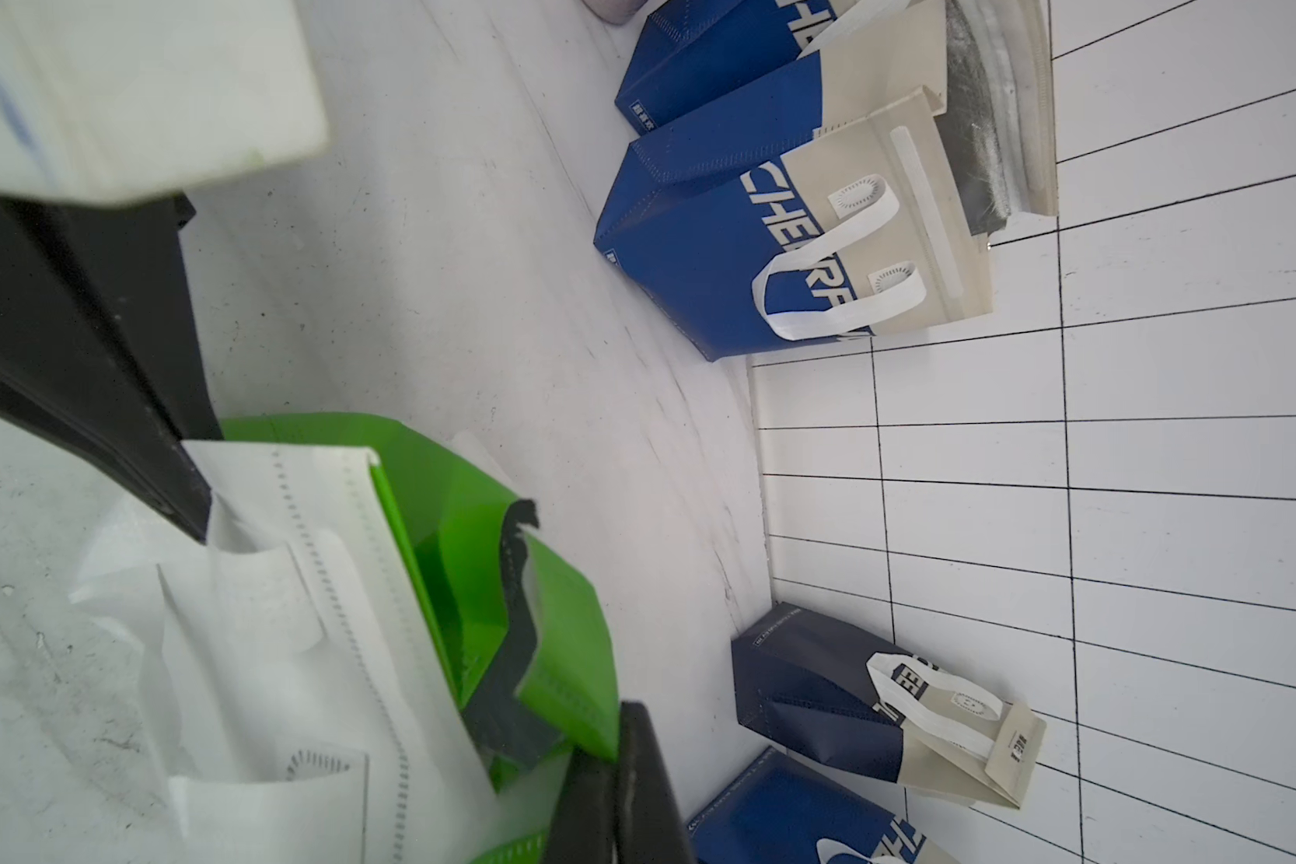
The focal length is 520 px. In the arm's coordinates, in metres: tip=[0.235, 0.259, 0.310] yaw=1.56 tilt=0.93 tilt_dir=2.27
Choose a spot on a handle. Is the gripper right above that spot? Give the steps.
Handle: pixel (794, 326)
Spot straight below the gripper: (261, 562)
Error right in the picture ≈ 0.351 m
Error up in the picture ≈ 0.172 m
Picture right, in the arm's axes = (cos(yaw), sin(yaw)) = (cos(1.56), sin(1.56)) = (0.011, 1.000)
Picture up, in the arm's axes = (-sin(yaw), cos(yaw)) = (-1.000, 0.011)
Move = error right * picture right + error up * picture up = 0.351 * (0.011, 1.000) + 0.172 * (-1.000, 0.011) = (-0.168, 0.353) m
New position = tip + move = (0.235, 0.259) + (-0.168, 0.353) = (0.067, 0.612) m
Length of the move = sqrt((-0.168)^2 + 0.353^2) = 0.391 m
Lined up (within 0.02 m)? 0.391 >= 0.02, so no
